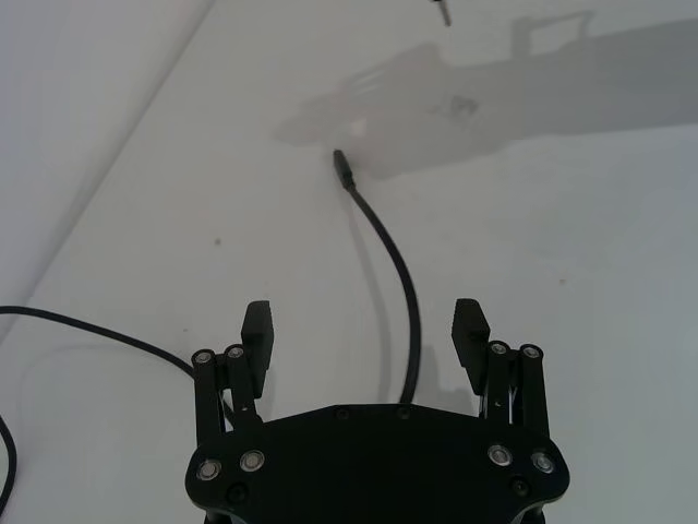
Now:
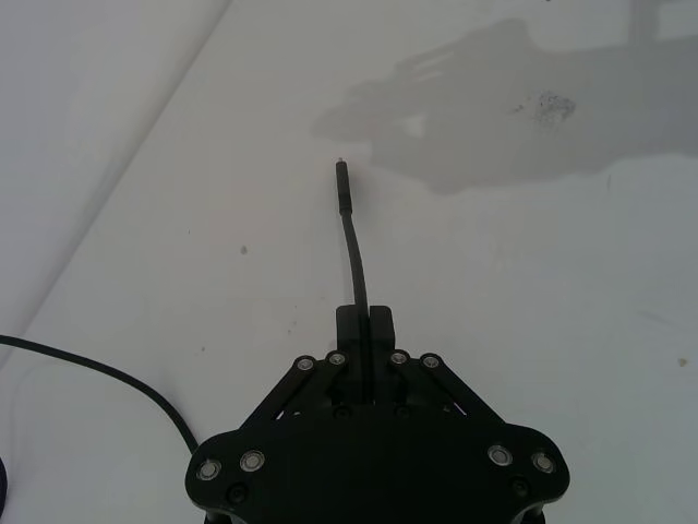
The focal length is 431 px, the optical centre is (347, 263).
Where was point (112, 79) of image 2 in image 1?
[88, 105]
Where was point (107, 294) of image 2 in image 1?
[92, 295]
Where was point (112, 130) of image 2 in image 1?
[88, 151]
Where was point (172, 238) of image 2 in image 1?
[153, 240]
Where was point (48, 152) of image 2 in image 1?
[29, 172]
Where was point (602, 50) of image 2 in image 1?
[495, 63]
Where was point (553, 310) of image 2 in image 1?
[470, 254]
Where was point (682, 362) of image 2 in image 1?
[560, 279]
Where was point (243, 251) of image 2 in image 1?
[219, 243]
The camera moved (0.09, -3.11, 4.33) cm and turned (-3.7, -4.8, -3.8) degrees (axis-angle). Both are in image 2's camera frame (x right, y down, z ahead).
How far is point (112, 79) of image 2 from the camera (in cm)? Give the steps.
Match in image 1: (88, 105)
Lens distortion: small
Corrected for the turn = (88, 105) rotated by (3.7, 4.8, 3.8) degrees = (140, 65)
Disparity in x = 140 - 112 = 28 px
Pixels from centre = 140 - 347 = -207 px
Depth = (focal length * move right - pixels from centre * move ahead) / disparity = (431 * 0.09 - (-207) * 4.33) / 28 = (38.79 - (-896.31)) / 28 = 935.1 / 28 = 33.4 cm
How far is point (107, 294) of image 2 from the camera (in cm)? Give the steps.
Match in image 1: (92, 295)
Lens distortion: small
Corrected for the turn = (92, 295) rotated by (3.7, 4.8, 3.8) degrees = (138, 251)
Disparity in y = 251 - 294 = -43 px
Pixels from centre = 251 - 263 = -12 px
Depth = (focal length * move down - pixels from centre * move ahead) / disparity = (431 * (-3.11) - (-12) * 4.33) / (-43) = (-1340.41 - (-51.96)) / (-43) = -1288.45 / (-43) = 30.0 cm
